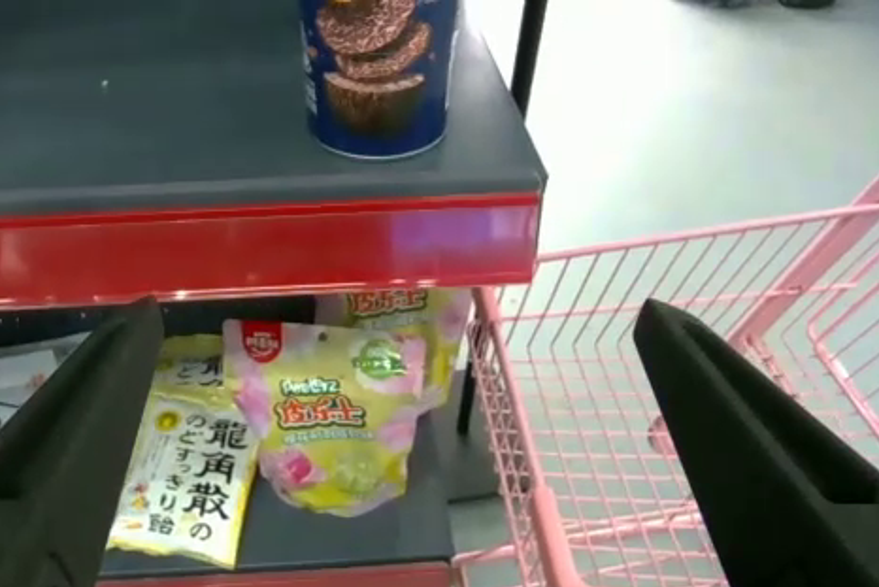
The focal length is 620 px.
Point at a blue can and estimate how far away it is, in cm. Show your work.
Location: (380, 68)
Opposite edges: (308, 79), (447, 79)
Apparent size = 447 − 308 = 139 px
True size ≈ 5.7 cm
Depth = focal length × true size ÷ apparent size = 620 × 5.7 ÷ 139 = 25.4 cm
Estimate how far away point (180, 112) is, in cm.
30.2
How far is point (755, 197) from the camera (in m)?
1.847
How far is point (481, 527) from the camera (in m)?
1.137
